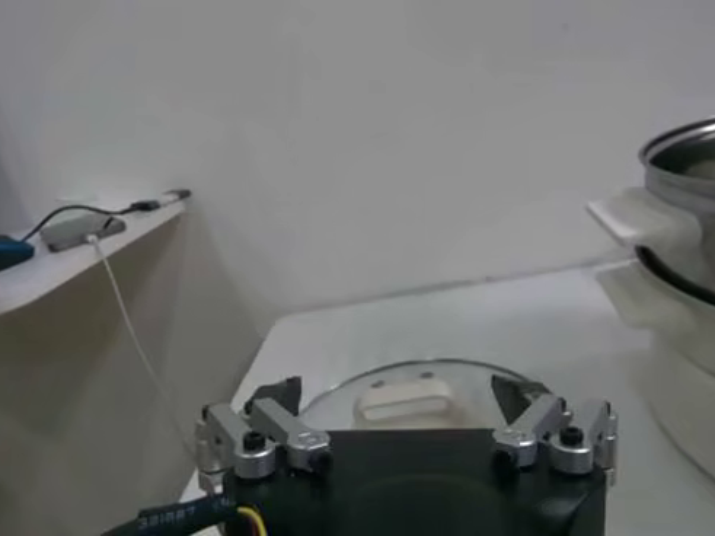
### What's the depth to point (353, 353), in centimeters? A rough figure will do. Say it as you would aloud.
sixty-one centimetres

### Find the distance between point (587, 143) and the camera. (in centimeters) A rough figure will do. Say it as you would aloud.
sixty-three centimetres

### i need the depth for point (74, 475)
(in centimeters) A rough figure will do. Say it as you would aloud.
ninety-three centimetres

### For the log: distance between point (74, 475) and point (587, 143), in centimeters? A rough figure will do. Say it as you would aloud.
one hundred seven centimetres

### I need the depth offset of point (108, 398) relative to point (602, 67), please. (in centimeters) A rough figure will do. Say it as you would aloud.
twenty-six centimetres

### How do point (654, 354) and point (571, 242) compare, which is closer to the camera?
point (654, 354)

